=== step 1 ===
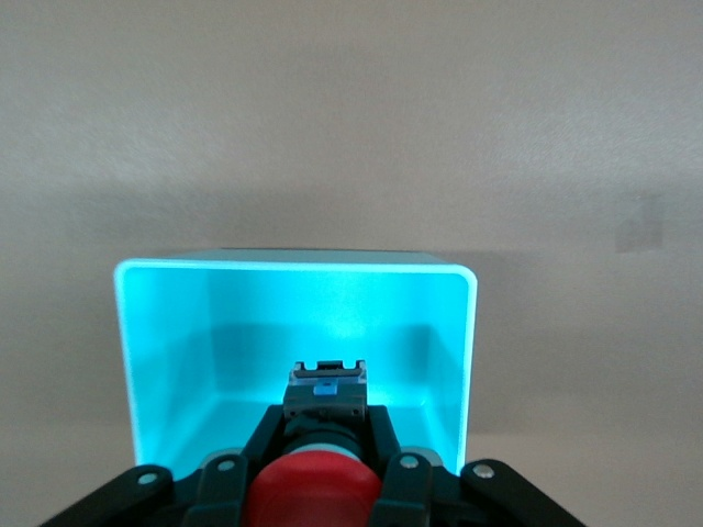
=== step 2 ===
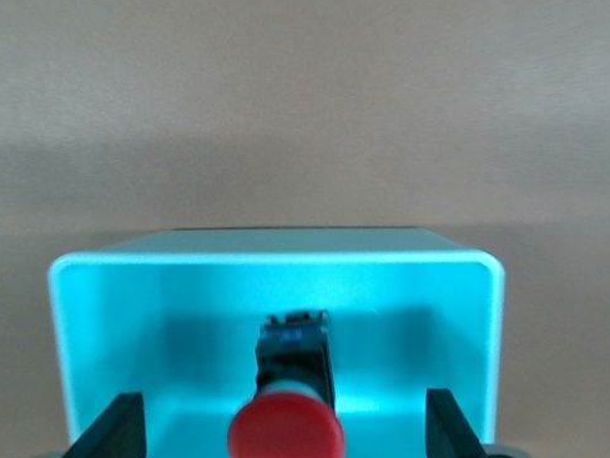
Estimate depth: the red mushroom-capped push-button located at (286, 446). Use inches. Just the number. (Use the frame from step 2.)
6.1
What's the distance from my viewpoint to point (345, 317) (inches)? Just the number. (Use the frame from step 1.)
9.4
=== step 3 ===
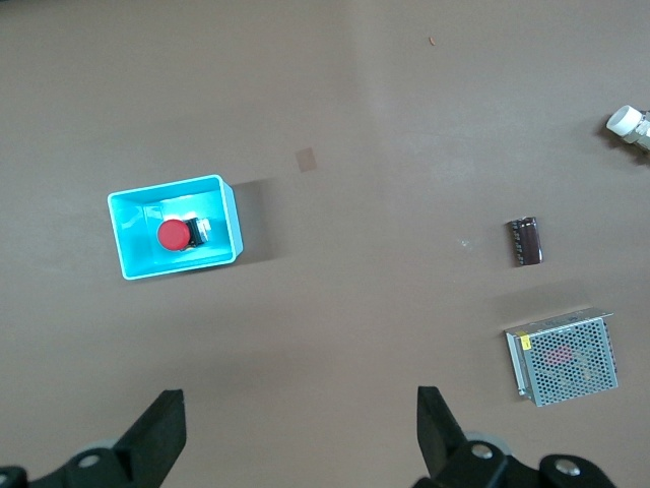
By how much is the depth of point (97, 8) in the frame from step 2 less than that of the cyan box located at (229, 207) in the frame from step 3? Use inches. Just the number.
11.4
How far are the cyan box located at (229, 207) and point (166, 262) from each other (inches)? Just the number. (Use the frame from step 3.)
5.3
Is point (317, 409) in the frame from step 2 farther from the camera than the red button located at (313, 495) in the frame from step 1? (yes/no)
Yes
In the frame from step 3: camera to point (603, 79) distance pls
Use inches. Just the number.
20.5
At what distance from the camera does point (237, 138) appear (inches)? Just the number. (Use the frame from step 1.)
8.8
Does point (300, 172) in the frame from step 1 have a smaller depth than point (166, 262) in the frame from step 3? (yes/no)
Yes
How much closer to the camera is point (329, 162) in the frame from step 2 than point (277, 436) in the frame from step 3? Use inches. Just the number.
13.8
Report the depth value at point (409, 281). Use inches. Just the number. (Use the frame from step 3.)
21.5
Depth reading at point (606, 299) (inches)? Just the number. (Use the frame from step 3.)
21.3
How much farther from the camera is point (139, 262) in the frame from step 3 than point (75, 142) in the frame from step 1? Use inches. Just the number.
11.3
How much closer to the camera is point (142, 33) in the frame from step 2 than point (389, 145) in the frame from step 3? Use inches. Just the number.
12.9
